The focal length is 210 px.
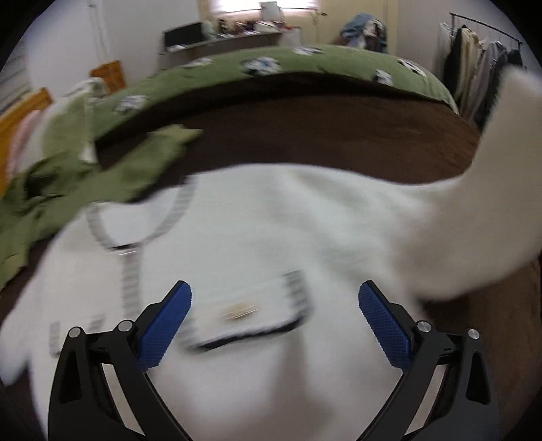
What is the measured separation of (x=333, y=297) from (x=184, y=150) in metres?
0.37

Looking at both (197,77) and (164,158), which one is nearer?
(164,158)

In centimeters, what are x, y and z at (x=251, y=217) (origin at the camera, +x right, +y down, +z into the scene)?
(-2.3, -0.9, 22.4)

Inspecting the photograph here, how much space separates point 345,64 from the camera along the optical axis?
0.46 m

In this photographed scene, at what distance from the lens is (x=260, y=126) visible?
1.302ft

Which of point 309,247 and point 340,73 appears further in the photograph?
point 340,73

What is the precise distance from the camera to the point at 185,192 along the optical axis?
10.49 inches

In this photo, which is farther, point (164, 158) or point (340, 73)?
point (340, 73)

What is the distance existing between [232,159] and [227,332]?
26.7 centimetres

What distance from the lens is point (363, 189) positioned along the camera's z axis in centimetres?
23.5

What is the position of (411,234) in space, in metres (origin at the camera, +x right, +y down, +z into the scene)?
(0.151, 0.010, 0.191)

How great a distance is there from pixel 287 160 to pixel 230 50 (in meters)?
1.75

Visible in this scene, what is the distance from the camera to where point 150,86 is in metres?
0.45

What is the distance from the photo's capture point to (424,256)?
0.564ft

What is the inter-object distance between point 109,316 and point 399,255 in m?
0.30

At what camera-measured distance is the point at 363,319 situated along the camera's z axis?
0.467 ft

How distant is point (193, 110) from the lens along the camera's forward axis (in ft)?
1.58

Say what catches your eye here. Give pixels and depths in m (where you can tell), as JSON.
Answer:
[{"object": "rack", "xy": [474, 61]}, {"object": "fluffy white cardigan", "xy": [257, 231], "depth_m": 0.211}, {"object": "trimmed pocket", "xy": [251, 319], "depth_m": 0.151}, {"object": "crumpled green garment", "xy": [78, 183]}, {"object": "green patterned duvet", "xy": [271, 68], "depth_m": 0.439}, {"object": "brown blanket", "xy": [322, 136], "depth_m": 0.353}]
